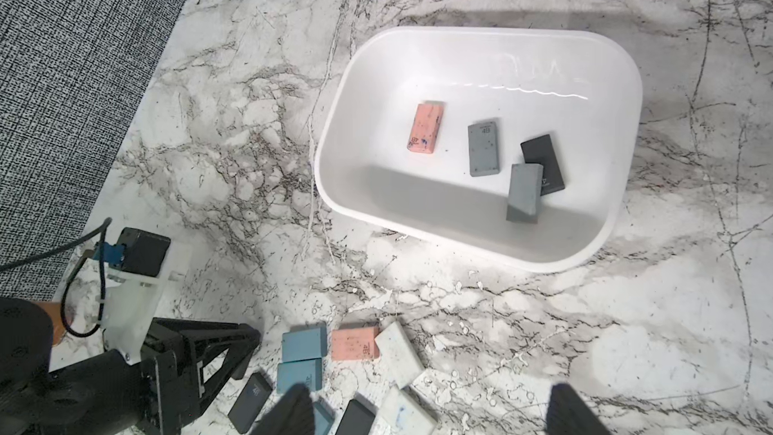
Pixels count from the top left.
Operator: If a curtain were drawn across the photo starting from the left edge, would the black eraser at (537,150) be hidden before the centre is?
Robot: no
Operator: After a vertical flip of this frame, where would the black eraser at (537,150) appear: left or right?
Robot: right
